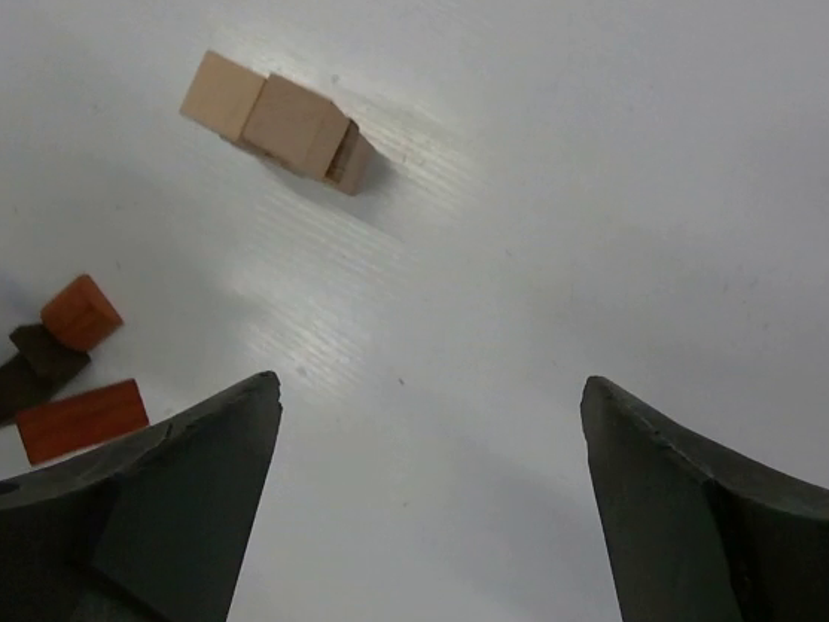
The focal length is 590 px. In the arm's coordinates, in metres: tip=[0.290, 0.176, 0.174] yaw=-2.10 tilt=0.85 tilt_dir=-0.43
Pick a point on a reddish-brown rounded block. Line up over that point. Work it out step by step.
Reddish-brown rounded block: at (78, 317)
Going straight down, the gripper lands at: (476, 340)
Offset right in the picture ≈ -0.220 m
Offset up in the picture ≈ 0.012 m
Picture right, in the arm's axes = (cos(yaw), sin(yaw)) = (cos(-2.10), sin(-2.10)) = (-0.505, -0.863)
Picture up, in the arm's axes = (-sin(yaw), cos(yaw)) = (0.863, -0.505)
Move = offset right · picture right + offset up · picture up = -0.220 · (-0.505, -0.863) + 0.012 · (0.863, -0.505) = (0.121, 0.184) m
Target = tip + move = (0.290, 0.176) + (0.121, 0.184) = (0.411, 0.360) m
Distance to move = √(0.121² + 0.184²) = 0.220 m
Lined up to begin with (within 0.02 m)? 0.220 ≥ 0.02, so no
